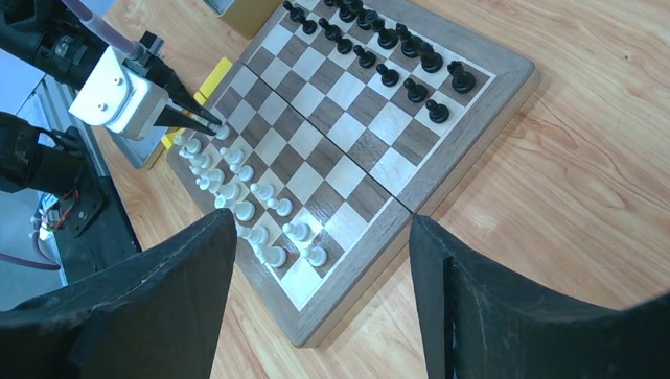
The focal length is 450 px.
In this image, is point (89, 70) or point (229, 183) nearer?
point (89, 70)

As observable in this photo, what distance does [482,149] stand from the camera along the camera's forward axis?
344 millimetres

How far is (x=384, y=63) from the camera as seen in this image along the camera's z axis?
0.395m

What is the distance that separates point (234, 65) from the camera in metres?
0.503

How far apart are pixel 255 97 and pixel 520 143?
0.268 m

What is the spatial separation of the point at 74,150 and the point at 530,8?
0.632 metres

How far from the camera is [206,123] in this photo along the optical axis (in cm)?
44.8

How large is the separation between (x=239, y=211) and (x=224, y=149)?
0.066m

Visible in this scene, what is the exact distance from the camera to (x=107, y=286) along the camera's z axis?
85mm

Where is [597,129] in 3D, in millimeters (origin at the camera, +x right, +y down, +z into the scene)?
(186, -42, 312)

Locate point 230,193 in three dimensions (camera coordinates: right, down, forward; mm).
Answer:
(-102, 4, 439)

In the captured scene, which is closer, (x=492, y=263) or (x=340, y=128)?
(x=492, y=263)

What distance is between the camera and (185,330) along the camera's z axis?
0.104 m

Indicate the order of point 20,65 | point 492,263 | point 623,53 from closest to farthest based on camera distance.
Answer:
point 492,263
point 623,53
point 20,65

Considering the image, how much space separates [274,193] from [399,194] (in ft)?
0.411

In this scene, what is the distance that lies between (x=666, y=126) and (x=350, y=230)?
232mm

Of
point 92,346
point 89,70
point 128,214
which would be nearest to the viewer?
point 92,346

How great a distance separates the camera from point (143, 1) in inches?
28.28

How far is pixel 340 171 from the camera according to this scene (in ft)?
1.266

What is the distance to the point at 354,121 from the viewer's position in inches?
15.46

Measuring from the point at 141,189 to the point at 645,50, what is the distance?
54.5cm

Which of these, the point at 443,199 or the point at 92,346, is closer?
the point at 92,346

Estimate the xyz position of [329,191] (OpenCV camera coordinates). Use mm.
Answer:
(-4, 1, 387)
